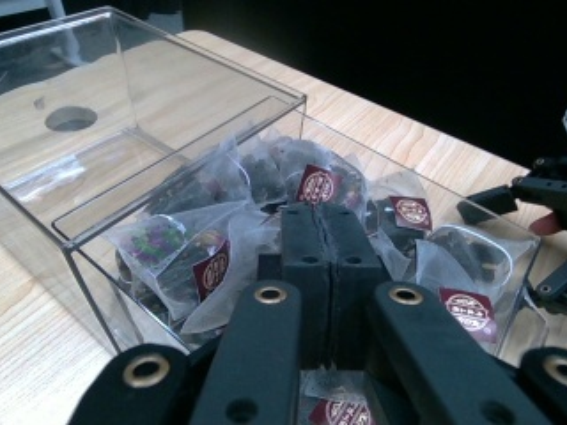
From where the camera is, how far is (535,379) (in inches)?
2.13

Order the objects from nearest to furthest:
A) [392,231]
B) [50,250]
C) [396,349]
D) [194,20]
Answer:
[396,349] < [50,250] < [392,231] < [194,20]

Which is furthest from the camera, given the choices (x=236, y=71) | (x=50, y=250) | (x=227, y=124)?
(x=236, y=71)

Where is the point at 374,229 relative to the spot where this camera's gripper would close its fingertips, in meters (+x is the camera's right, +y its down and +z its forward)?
(0.035, 0.000, 0.069)

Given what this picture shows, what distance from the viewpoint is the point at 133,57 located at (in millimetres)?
308

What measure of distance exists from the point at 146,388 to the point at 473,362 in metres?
0.047

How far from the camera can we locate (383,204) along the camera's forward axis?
199 mm

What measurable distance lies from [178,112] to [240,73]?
0.284 feet

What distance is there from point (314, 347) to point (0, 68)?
28.6cm

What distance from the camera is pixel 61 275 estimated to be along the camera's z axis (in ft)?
0.554

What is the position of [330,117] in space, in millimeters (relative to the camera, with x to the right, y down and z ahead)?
(51, -103, 419)

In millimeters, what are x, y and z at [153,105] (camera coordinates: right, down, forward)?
(-111, -92, 326)

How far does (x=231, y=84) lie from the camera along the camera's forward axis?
0.255m

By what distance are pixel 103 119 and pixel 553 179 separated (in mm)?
365

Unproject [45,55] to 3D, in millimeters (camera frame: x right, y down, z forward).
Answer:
(-170, -112, 269)

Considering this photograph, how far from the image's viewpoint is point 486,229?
0.189 meters

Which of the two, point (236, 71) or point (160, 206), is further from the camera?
point (236, 71)

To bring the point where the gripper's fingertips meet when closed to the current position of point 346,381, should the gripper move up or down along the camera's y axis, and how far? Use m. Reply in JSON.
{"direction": "down", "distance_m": 0.048}

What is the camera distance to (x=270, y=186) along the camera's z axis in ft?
0.675

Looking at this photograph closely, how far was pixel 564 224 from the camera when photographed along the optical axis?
28.7 centimetres

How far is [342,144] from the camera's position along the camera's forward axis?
217mm

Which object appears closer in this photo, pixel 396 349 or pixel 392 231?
pixel 396 349

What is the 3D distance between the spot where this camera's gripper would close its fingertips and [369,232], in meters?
0.075

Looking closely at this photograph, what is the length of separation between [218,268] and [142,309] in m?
0.032

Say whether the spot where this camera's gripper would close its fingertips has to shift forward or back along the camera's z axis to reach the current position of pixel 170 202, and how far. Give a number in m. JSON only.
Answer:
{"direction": "forward", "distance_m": 0.048}

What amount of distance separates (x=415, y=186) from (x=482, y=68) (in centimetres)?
55.5
